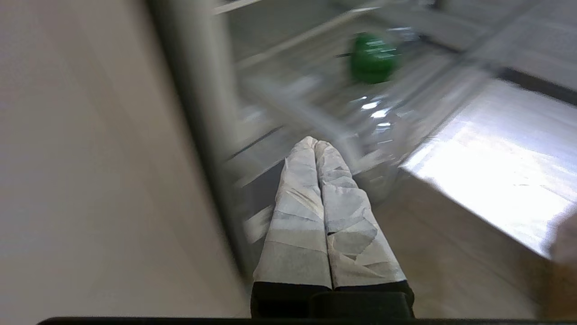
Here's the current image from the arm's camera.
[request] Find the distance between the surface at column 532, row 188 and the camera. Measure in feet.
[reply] about 4 feet
